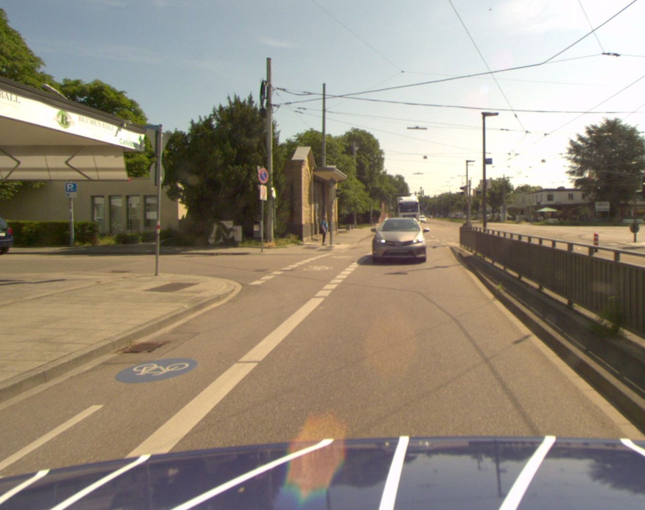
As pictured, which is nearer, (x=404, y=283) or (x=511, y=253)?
(x=511, y=253)

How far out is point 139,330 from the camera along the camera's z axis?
7041 mm

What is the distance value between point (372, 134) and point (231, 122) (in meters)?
42.9

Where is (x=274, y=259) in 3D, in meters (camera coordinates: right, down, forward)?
(-1.58, 0.15, 16.74)

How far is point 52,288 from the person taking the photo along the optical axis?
10756 millimetres

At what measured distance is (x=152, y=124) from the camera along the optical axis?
141 feet

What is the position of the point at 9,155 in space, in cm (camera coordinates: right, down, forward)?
(-687, -232, 1122)

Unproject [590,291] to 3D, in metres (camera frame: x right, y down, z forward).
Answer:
(3.44, 0.49, 5.03)

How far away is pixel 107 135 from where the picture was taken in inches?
401

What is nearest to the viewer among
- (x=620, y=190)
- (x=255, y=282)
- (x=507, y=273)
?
(x=507, y=273)

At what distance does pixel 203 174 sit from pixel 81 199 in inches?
409

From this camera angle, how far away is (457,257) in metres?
15.5

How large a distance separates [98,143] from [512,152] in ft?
74.3

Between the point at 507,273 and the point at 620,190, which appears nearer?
the point at 507,273

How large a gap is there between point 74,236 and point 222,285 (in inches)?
511

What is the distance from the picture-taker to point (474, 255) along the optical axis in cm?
1475

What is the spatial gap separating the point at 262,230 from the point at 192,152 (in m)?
4.56

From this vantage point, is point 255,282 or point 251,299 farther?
point 255,282

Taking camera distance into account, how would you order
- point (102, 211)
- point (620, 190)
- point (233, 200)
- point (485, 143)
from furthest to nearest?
point (620, 190), point (102, 211), point (233, 200), point (485, 143)

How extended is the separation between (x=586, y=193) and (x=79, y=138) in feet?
256

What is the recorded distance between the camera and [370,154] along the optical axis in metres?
60.2

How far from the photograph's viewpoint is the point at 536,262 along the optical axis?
7344 mm

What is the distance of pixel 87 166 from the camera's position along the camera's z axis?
10981 millimetres
